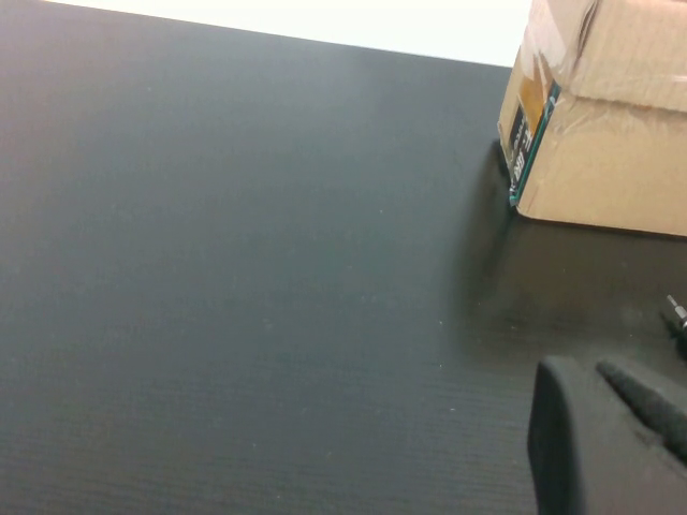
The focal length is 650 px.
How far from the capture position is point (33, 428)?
0.243 m

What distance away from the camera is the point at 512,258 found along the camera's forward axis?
356mm

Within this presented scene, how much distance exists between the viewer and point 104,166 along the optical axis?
372mm

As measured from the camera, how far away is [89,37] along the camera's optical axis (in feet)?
1.630

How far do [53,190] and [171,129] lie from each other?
0.090 metres

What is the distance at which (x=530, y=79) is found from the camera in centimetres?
38.6

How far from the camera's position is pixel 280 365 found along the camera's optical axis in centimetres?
27.9

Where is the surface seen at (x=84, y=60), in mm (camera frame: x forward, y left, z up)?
(467, 181, 151)

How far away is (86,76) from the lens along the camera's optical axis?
17.70 inches

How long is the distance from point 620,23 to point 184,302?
24.0 centimetres

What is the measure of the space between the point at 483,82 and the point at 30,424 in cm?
41.9

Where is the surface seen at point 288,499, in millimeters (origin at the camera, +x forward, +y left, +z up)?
(234, 18, -81)

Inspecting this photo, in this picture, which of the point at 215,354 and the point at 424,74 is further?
the point at 424,74

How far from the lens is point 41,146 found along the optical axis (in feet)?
1.245

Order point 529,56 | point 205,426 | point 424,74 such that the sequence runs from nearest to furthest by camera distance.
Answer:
1. point 205,426
2. point 529,56
3. point 424,74

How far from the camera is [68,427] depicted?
0.245 m

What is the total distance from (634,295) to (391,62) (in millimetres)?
284

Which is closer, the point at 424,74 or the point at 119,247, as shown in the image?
the point at 119,247

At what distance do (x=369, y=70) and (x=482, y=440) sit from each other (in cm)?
34.1

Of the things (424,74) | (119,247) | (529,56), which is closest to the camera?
(119,247)

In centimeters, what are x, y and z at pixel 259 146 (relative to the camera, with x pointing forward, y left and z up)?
(41.0, 5.1, 7.9)

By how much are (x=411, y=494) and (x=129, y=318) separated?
0.467ft

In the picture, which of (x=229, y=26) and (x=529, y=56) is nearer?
(x=529, y=56)
